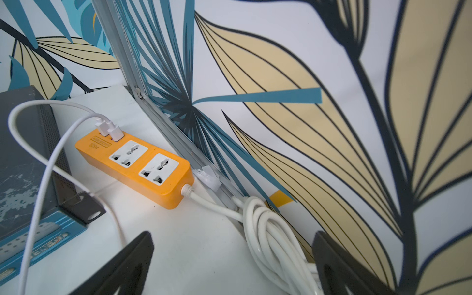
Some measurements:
left/right distance from the fingertips to the orange power strip at [135, 163]

Left by 11.9 cm

Would the gripper still be short of the orange power strip at [135, 163] after advancing 4.8 cm in the direction it points? True or false?

True

